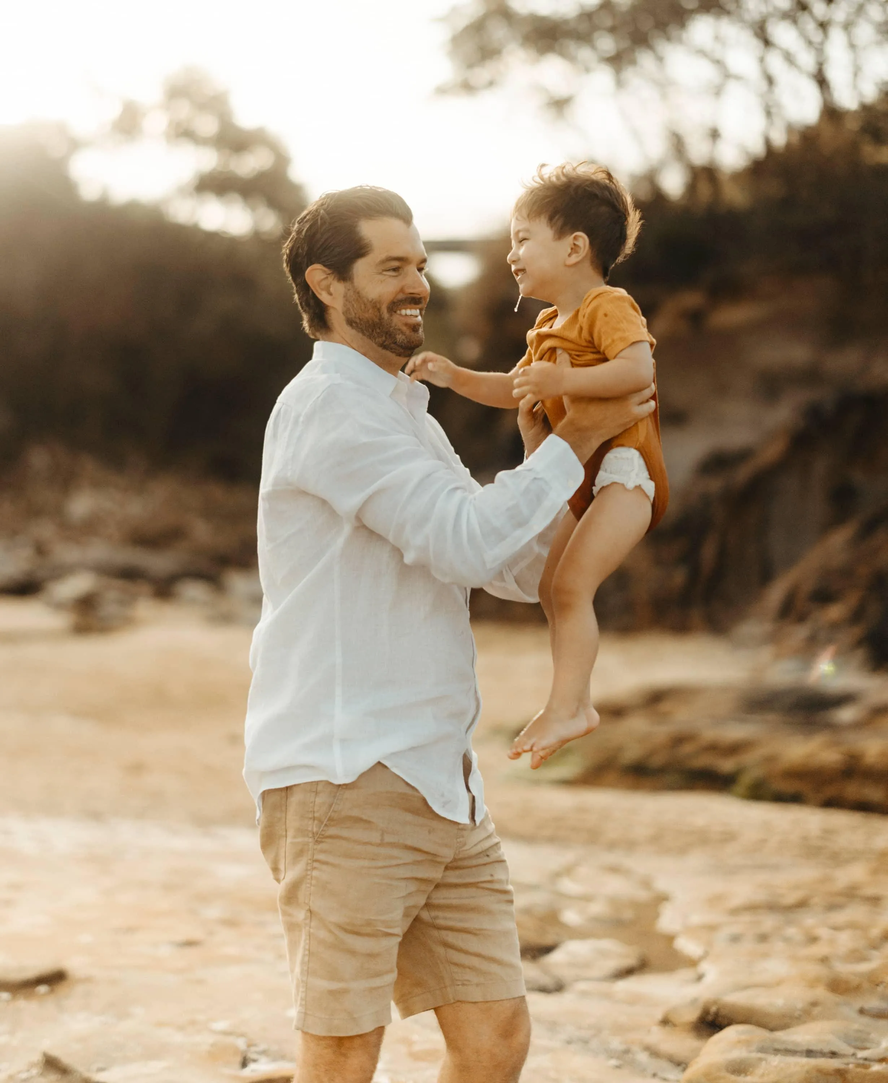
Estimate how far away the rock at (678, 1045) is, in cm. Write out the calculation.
Endpoints: (648, 1032), (698, 1054)
Actual span ~ 14.8 cm
Apparent span = sqrt((698 - 648)**2 + (1054 - 1032)**2) = 55 px
Focal length ~ 1180 px
Depth = focal length * actual span / apparent span = 1180 * 14.8 / 55 = 317.5 cm
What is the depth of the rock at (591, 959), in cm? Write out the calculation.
Endpoints: (541, 965), (642, 954)
Actual span ~ 34.1 cm
Apparent span = sqrt((642 - 541)**2 + (965 - 954)**2) = 102 px
Depth = focal length * actual span / apparent span = 1180 * 34.1 / 102 = 394.5 cm
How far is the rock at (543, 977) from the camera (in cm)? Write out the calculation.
Endpoints: (524, 982), (563, 982)
Actual span ~ 12.3 cm
Apparent span = 563 - 524 = 39 px
Depth = focal length * actual span / apparent span = 1180 * 12.3 / 39 = 372.2 cm
